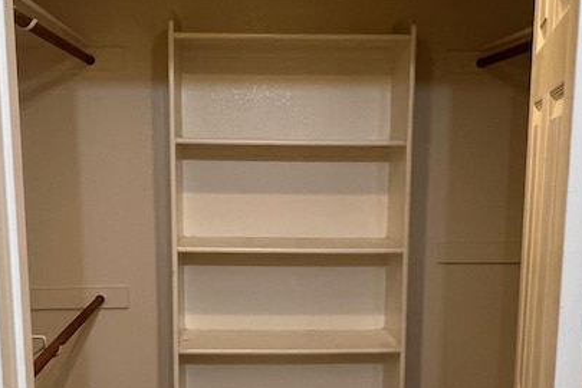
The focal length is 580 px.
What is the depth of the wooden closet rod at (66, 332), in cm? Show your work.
Edges: (102, 294), (33, 369)
Physical span ≈ 35.9 cm
Span in pixels = √((102 - 33)² + (369 - 294)²) = 102 px
Depth = focal length · physical span / span in pixels = 580 · 35.9 / 102 = 204.1 cm
